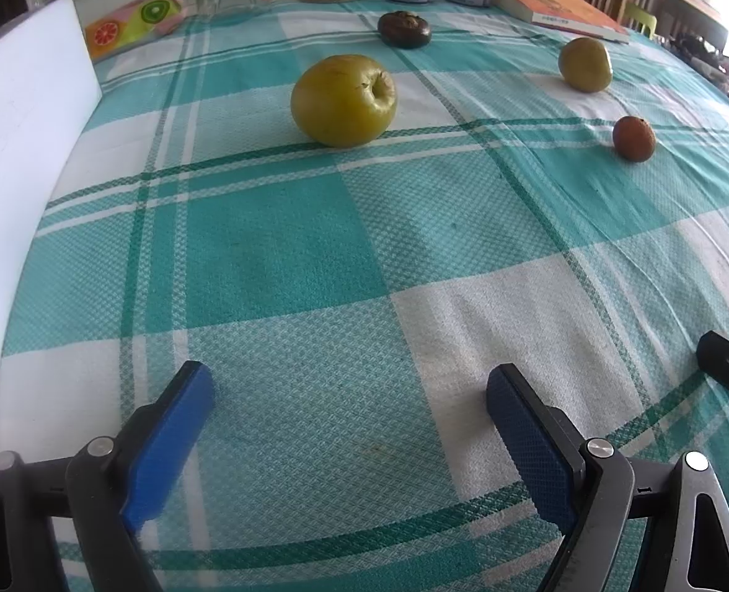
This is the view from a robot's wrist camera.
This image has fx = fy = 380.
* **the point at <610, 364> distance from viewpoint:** 120 mm.
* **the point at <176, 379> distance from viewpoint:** 99 mm.
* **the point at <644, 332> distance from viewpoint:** 128 mm.
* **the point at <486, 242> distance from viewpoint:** 152 mm.
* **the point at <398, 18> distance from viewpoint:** 252 mm.
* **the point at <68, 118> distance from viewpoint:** 178 mm.
